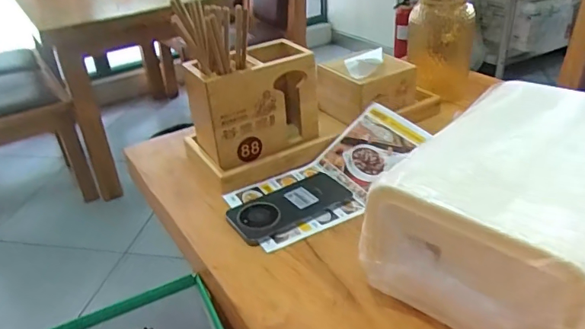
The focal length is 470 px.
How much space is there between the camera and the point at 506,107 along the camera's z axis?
515mm

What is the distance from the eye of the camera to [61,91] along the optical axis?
6.389 ft

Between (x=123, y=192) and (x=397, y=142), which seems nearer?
(x=397, y=142)

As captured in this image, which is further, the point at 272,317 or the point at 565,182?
the point at 272,317

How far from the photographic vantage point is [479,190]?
0.401 m

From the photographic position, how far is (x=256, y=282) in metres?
0.515

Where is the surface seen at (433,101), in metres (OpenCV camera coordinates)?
(0.245, -0.110, 0.824)

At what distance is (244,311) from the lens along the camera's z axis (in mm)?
478

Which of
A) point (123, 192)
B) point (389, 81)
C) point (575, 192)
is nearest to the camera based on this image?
point (575, 192)

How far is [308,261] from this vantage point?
544mm

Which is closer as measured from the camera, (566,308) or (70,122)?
(566,308)

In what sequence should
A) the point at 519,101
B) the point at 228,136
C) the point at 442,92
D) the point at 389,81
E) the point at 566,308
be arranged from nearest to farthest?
the point at 566,308
the point at 519,101
the point at 228,136
the point at 389,81
the point at 442,92

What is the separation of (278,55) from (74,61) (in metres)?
1.215

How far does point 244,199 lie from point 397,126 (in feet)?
0.789

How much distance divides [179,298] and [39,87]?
6.577 ft

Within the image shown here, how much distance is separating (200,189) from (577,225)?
0.474m

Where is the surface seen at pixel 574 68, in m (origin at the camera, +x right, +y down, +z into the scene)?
(0.724, -0.247, 1.214)

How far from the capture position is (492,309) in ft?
1.307

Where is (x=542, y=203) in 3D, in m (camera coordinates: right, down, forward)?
(0.203, 0.032, 0.383)

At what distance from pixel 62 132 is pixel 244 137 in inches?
58.88

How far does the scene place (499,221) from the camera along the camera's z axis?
0.365 m

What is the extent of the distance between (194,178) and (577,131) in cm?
49.2

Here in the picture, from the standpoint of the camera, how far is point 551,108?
50.2 centimetres
